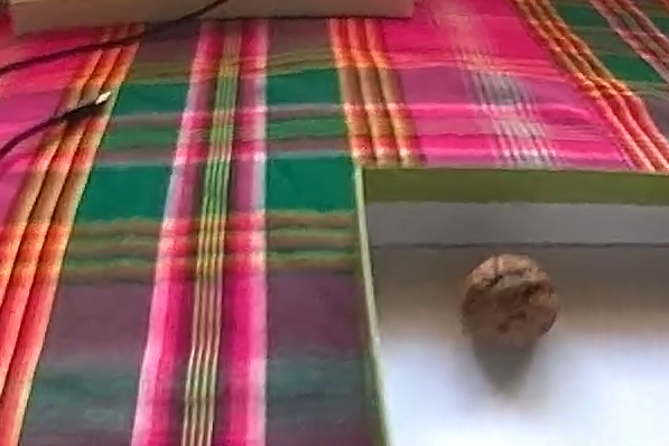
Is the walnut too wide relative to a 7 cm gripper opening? No
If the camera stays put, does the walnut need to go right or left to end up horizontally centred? Left
